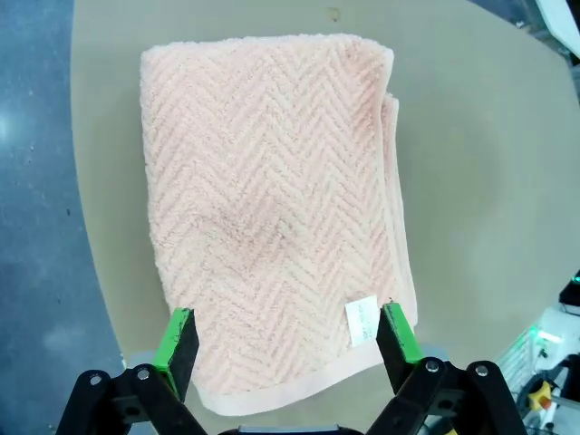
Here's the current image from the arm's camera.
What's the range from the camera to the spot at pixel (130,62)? 225mm
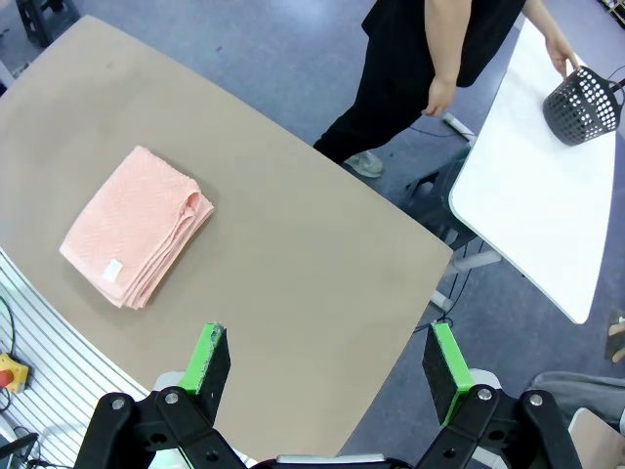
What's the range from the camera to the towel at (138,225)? 588mm
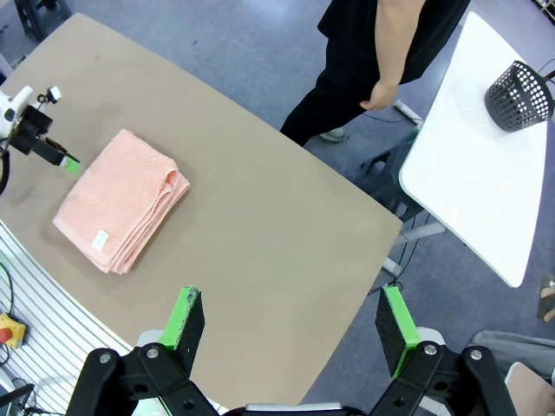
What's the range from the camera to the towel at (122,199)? 588mm
